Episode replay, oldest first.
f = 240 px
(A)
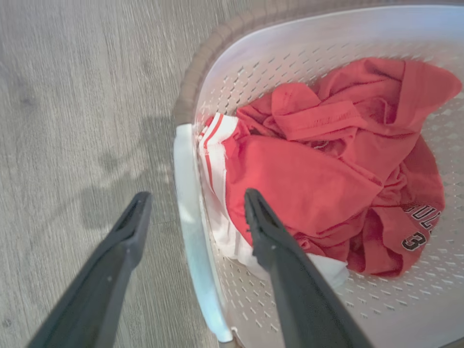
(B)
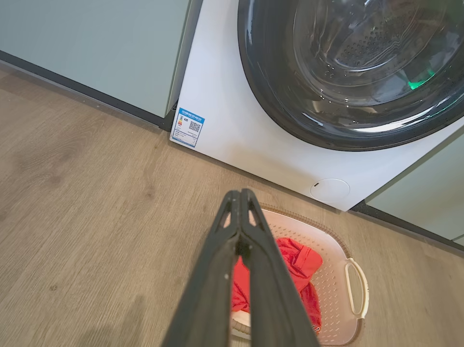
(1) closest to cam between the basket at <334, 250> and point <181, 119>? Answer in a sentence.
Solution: Between the basket at <334, 250> and point <181, 119>, the one closer to the camera is the basket at <334, 250>.
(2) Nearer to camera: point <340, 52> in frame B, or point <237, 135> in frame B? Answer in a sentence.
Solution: Of point <340, 52> in frame B and point <237, 135> in frame B, the shallower in depth is point <340, 52> in frame B.
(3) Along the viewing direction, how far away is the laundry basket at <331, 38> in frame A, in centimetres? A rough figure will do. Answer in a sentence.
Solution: The z-distance from the camera to the laundry basket at <331, 38> in frame A is 18 centimeters.
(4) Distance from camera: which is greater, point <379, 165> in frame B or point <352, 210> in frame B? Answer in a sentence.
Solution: Of point <379, 165> in frame B and point <352, 210> in frame B, the camera is farther from point <352, 210> in frame B.
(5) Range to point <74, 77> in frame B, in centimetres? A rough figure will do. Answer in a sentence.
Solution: Point <74, 77> in frame B appears at a camera distance of 60 centimeters.
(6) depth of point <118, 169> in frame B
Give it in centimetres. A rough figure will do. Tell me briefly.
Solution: Point <118, 169> in frame B sits 60 centimeters from the camera.
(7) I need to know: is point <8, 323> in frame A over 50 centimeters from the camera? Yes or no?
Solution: No.
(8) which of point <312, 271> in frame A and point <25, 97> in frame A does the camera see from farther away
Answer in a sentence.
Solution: Of point <312, 271> in frame A and point <25, 97> in frame A, the one sitting further away is point <25, 97> in frame A.
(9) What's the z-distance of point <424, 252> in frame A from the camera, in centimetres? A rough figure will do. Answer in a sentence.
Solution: Seen from the camera, point <424, 252> in frame A lies at a depth of 26 centimeters.
